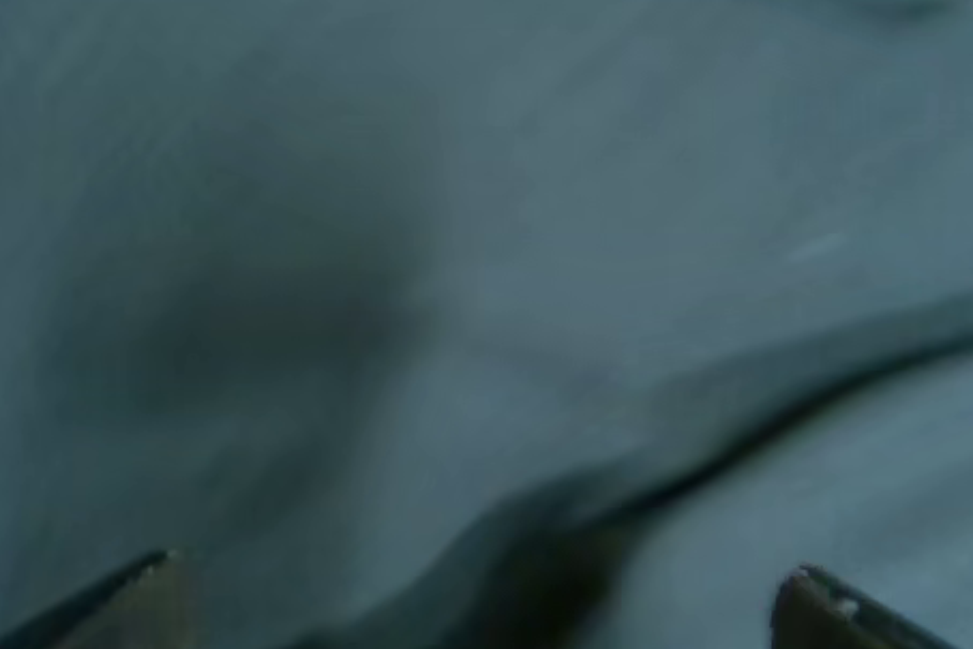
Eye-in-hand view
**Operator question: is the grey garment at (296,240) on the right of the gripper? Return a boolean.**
False

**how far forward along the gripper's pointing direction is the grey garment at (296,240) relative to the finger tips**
91 millimeters.

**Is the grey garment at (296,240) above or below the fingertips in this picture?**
Above.

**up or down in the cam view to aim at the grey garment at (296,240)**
Up.

